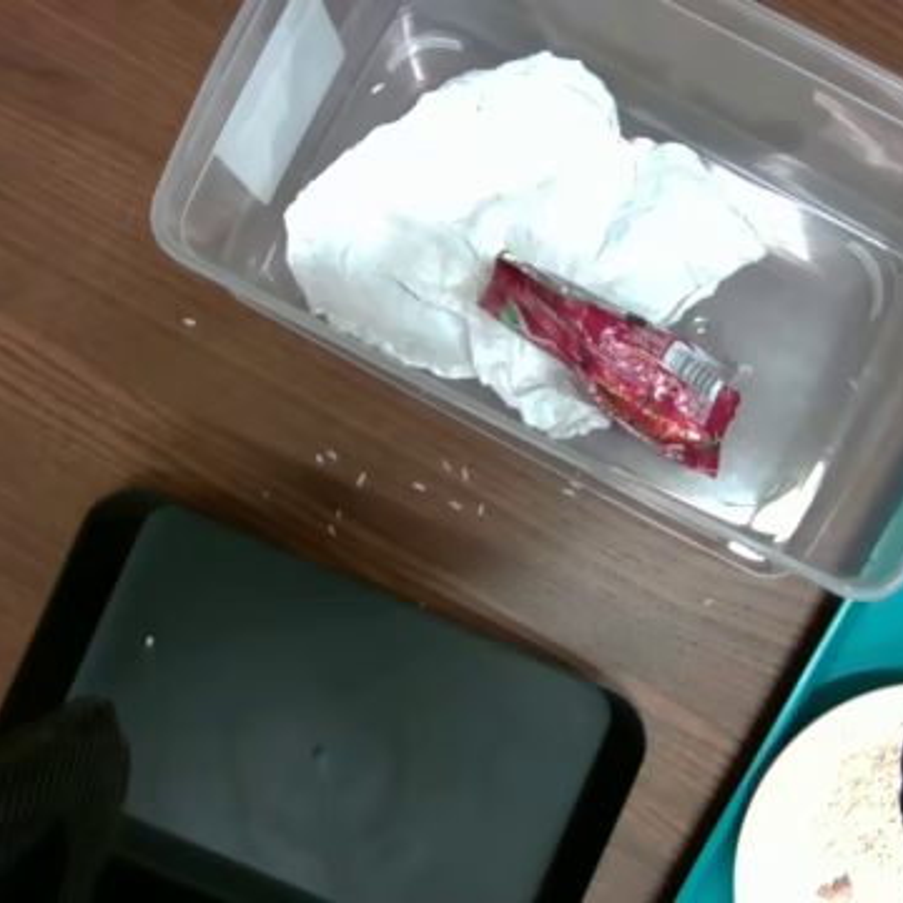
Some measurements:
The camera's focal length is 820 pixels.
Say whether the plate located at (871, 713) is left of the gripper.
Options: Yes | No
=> No
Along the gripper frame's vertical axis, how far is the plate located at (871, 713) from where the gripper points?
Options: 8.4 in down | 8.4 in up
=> 8.4 in down
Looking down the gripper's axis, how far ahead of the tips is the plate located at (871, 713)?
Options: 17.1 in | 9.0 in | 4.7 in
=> 9.0 in
